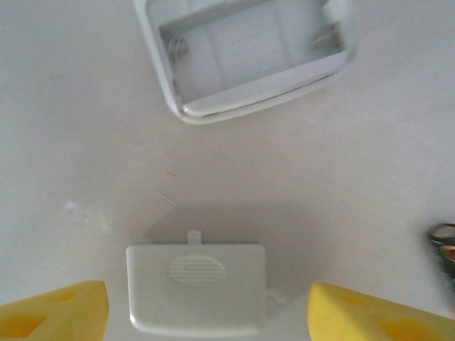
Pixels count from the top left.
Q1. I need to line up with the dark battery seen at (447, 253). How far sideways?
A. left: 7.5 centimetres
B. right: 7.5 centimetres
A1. B. right: 7.5 centimetres

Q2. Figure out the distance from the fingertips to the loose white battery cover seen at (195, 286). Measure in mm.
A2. 14 millimetres

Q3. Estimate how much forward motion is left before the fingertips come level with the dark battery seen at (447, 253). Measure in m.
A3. 0.008 metres

